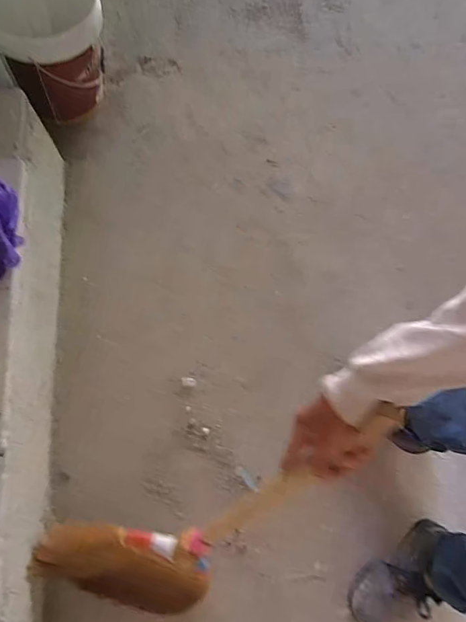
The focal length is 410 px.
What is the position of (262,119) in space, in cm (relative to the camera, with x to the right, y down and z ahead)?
(9.3, -60.8, 125.4)

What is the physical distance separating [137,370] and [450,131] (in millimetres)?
1186

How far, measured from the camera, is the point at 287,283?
1126 millimetres

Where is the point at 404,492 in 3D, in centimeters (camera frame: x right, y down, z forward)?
(38.9, 41.1, 99.6)

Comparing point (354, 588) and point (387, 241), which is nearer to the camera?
point (354, 588)

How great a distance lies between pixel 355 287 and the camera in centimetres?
112.9

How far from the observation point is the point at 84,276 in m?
1.06

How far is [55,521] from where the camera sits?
0.89 metres

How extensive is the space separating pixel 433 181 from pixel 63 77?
3.572ft

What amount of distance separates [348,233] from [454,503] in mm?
683

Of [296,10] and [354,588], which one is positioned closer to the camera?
[354,588]

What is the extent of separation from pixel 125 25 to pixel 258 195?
2.599 ft

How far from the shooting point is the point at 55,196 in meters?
1.05

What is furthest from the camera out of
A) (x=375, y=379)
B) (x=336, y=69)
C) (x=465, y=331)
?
(x=336, y=69)

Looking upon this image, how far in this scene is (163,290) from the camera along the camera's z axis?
108.7cm

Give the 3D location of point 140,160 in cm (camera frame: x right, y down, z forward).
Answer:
(-28.1, -45.5, 117.7)

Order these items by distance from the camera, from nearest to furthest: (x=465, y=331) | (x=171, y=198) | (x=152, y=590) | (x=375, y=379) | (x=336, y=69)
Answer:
(x=465, y=331) < (x=375, y=379) < (x=152, y=590) < (x=171, y=198) < (x=336, y=69)

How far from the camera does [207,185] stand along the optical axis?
3.852 feet

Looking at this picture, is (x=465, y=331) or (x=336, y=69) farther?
(x=336, y=69)

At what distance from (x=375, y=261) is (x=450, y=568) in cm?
69.0

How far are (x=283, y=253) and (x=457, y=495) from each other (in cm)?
69.1

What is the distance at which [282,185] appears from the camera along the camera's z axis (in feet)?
3.89

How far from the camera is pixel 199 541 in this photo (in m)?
0.68
